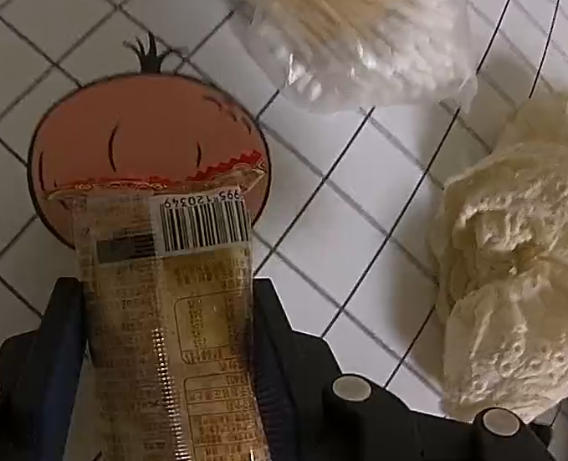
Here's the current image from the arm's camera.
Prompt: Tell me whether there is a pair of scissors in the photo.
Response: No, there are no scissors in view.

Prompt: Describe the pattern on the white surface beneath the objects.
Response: It has a grid of crossing dark lines.

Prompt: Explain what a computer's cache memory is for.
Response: It keeps frequently used data close to the processor so that it can be reached faster.

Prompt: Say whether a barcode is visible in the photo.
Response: Yes, there is a barcode on the packet held by the gripper.

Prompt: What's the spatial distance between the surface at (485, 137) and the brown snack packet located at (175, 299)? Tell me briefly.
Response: The distance is about 14.5 centimetres.

